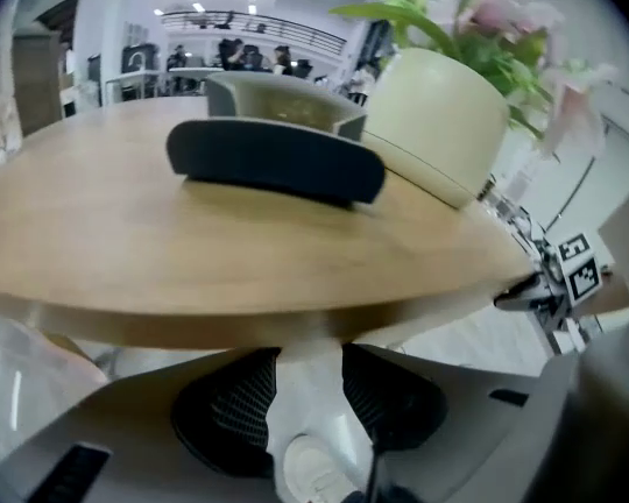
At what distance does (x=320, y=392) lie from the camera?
1.192ft

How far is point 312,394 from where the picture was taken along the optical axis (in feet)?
1.171

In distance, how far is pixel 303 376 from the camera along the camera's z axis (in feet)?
1.253

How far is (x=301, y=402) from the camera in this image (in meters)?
0.336

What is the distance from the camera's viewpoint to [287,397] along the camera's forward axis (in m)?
0.335

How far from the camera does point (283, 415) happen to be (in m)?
0.305

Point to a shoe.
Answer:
(311, 477)
